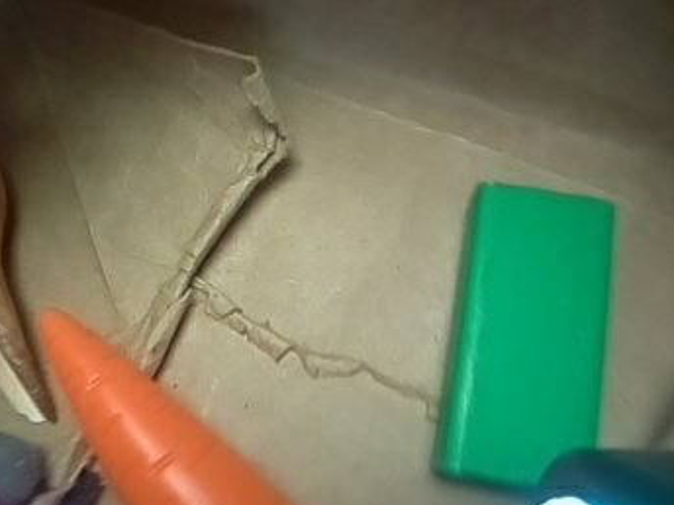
From this photo, how wide is the green block? Round it.
=> 3 centimetres
What's the biggest dimension of the green block?
1: 6 centimetres
2: 11 centimetres
=> 1
Estimate how far from the lens the green block is.
1: 13 centimetres
2: 27 centimetres
=> 1
